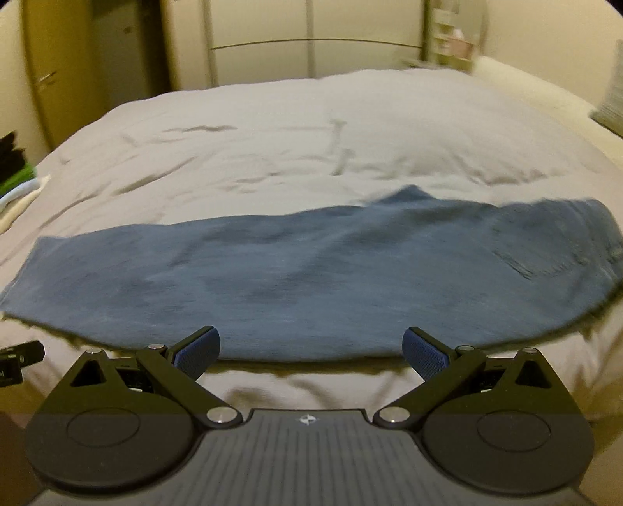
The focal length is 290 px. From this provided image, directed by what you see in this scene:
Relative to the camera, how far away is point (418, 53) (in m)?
1.772

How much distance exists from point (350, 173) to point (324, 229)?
213mm

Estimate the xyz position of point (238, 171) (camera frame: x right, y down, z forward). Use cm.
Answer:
(-12.9, -18.3, 53.4)

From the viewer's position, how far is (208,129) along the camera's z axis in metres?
0.711

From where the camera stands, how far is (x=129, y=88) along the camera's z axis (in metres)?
2.582

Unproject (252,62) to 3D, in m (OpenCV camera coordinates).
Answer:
(-0.419, -1.582, 1.844)

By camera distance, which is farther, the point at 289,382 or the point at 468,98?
the point at 468,98

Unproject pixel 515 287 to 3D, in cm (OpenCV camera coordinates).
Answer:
(23.0, 2.3, 26.4)

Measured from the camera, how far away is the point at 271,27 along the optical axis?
1.656 metres

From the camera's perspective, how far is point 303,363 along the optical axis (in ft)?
0.764

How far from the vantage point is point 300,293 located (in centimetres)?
27.9

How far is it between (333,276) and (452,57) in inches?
80.19

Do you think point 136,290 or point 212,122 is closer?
point 136,290

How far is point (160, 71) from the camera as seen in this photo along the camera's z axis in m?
2.531

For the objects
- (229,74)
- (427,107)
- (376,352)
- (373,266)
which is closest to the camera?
(376,352)

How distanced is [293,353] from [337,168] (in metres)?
0.395

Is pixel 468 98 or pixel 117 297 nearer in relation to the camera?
pixel 117 297

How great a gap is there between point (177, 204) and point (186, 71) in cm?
211.3

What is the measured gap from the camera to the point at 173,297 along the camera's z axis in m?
0.270

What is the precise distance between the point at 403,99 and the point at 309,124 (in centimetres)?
26.5

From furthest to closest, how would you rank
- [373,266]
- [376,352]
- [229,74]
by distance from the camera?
[229,74]
[373,266]
[376,352]

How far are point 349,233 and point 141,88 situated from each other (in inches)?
145.04

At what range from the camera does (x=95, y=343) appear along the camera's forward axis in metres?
0.240
